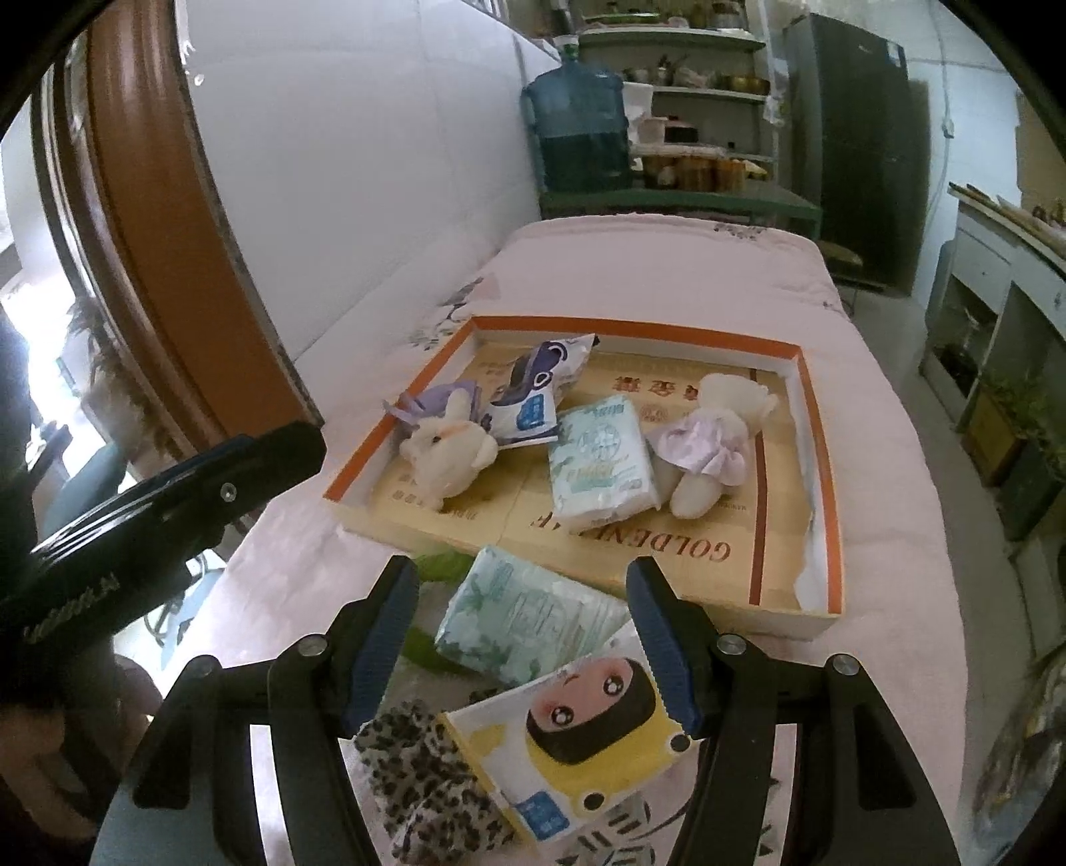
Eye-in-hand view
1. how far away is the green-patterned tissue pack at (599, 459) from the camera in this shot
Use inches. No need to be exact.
9 in.
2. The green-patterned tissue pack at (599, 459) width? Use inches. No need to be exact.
2 in.
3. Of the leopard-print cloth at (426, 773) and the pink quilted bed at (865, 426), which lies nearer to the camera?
The leopard-print cloth.
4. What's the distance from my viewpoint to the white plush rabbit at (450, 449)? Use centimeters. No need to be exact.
24 cm.
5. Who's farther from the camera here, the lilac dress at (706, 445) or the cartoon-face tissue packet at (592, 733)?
The lilac dress.
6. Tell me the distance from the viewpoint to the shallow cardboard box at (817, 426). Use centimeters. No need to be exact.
22 cm.
